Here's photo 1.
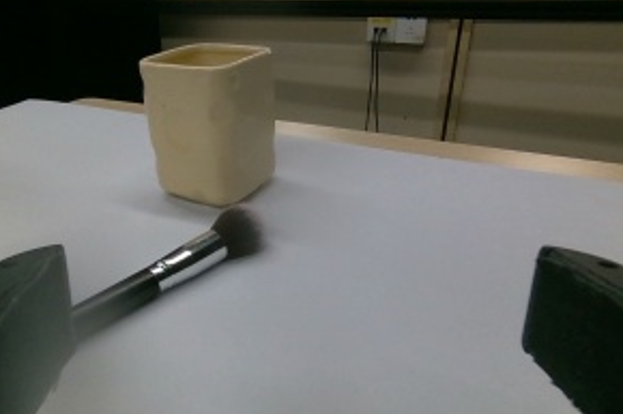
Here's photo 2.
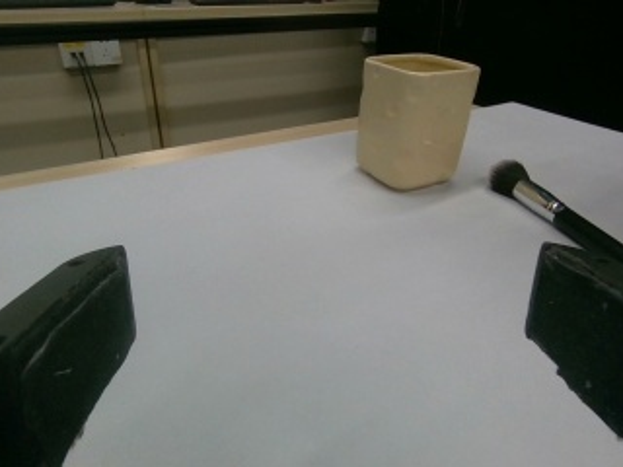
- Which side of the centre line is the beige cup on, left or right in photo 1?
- left
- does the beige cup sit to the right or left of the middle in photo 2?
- right
